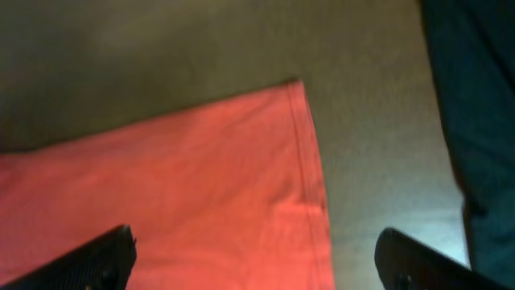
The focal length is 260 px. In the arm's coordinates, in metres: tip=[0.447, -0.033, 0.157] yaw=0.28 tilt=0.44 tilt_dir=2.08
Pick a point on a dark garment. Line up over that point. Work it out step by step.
Dark garment: pixel (469, 24)
Going straight down, the gripper lands at: (274, 179)
Offset right in the picture ≈ 0.174 m
Offset up in the picture ≈ 0.143 m
Picture right, in the arm's axes = (cos(yaw), sin(yaw)) = (cos(0.28), sin(0.28)) = (0.961, 0.276)
Picture up, in the arm's axes = (-sin(yaw), cos(yaw)) = (-0.276, 0.961)
Move = offset right × picture right + offset up × picture up = 0.174 × (0.961, 0.276) + 0.143 × (-0.276, 0.961) = (0.128, 0.185) m
Target = tip + move = (0.447, -0.033) + (0.128, 0.185) = (0.575, 0.152) m
Length of the move = √(0.128² + 0.185²) = 0.225 m
Lined up before moving (within 0.02 m)? 0.225 ≥ 0.02, so no
